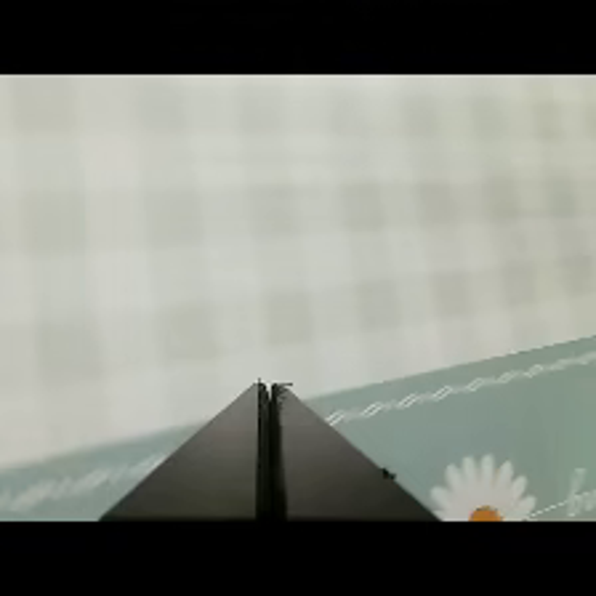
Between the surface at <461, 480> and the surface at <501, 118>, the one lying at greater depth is the surface at <501, 118>.
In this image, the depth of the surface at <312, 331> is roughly 47.3 centimeters.
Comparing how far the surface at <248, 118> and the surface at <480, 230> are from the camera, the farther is the surface at <480, 230>.
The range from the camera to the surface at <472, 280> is 55.0 centimeters.
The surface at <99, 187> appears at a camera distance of 42.1 centimeters.
